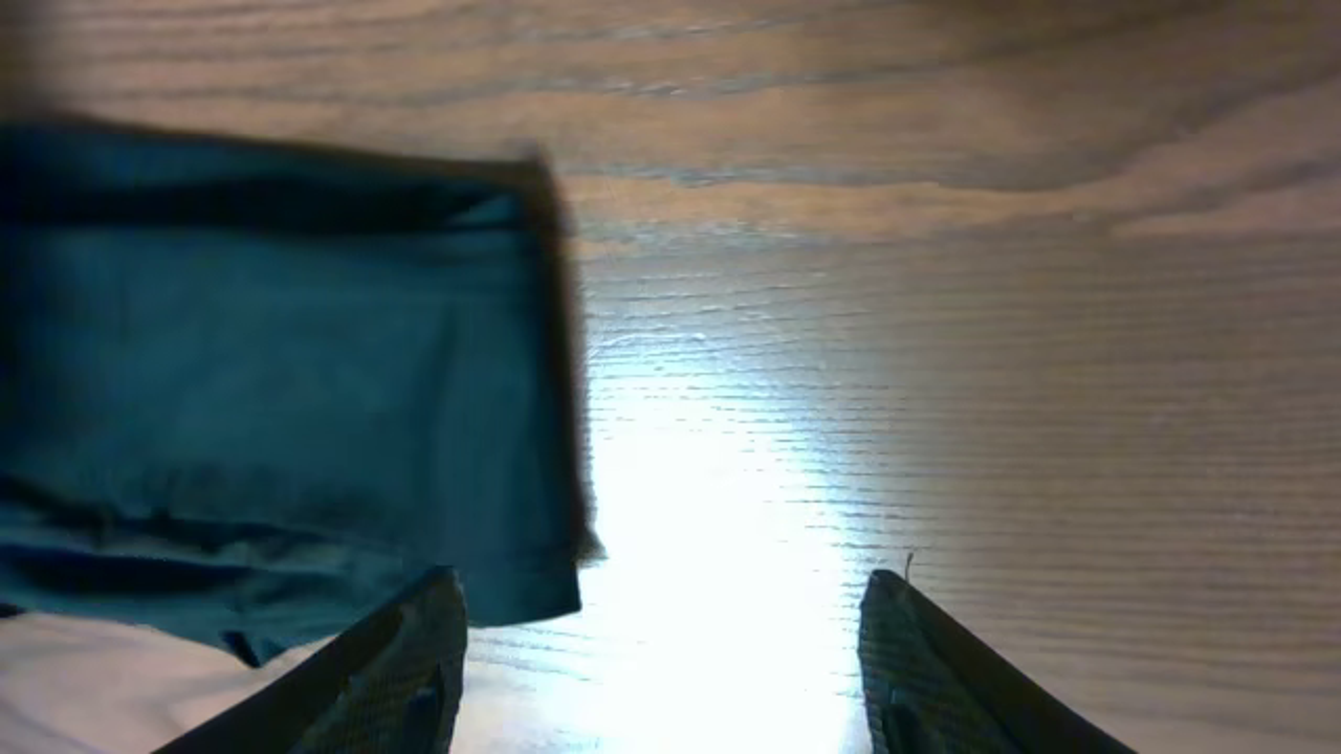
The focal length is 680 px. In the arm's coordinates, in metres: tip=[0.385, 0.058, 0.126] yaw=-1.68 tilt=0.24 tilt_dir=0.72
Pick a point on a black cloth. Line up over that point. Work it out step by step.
Black cloth: pixel (286, 438)
Spot straight below the gripper: (740, 372)
Offset right in the image ≈ -0.170 m
Offset up in the image ≈ -0.034 m
Image right, in the arm's axes = (cos(yaw), sin(yaw)) = (cos(-1.68), sin(-1.68)) = (-0.109, -0.994)
Image up, in the arm's axes = (-sin(yaw), cos(yaw)) = (0.994, -0.109)
Move = offset right × image right + offset up × image up = -0.170 × (-0.109, -0.994) + (-0.034) × (0.994, -0.109) = (-0.015, 0.173) m
New position = tip + move = (0.385, 0.058) + (-0.015, 0.173) = (0.370, 0.231) m
Distance to move = √((-0.015)² + 0.173²) = 0.174 m
Lined up before moving (within 0.02 m)? 0.174 ≥ 0.02, so no
